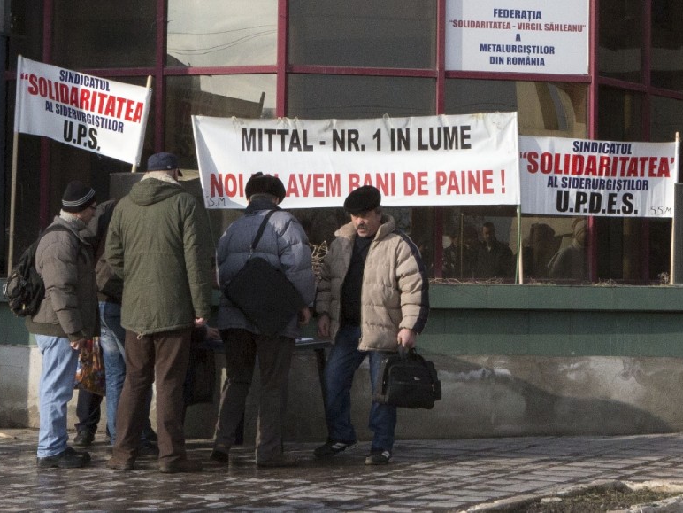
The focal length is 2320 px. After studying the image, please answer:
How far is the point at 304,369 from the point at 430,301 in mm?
1076

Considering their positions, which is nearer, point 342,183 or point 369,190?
point 369,190

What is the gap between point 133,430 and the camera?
1430 cm

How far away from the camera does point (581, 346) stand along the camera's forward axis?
57.6ft

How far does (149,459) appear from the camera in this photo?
15216 millimetres

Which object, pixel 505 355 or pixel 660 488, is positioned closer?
pixel 660 488

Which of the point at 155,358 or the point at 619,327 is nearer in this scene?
the point at 155,358

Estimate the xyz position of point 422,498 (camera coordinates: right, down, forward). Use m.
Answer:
(0.43, 1.28, 12.36)

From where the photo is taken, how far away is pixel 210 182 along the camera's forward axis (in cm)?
1788

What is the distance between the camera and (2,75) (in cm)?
1952

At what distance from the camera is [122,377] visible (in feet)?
50.9

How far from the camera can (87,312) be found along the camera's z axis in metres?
14.4

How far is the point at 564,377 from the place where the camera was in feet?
57.6

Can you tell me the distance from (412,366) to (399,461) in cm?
93

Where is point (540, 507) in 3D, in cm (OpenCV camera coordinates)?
(87, 110, 1023)

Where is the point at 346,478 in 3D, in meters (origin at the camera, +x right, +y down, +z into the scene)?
(0.03, 1.31, 13.76)

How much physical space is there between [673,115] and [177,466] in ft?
26.6

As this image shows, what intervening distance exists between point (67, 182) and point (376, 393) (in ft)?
17.3

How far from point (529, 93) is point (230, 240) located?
4.62m

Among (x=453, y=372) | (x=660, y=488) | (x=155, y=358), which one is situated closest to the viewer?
(x=660, y=488)

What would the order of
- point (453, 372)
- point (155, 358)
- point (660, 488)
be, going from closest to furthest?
point (660, 488)
point (155, 358)
point (453, 372)

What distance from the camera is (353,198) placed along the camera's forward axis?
592 inches

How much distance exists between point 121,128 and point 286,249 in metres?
3.93
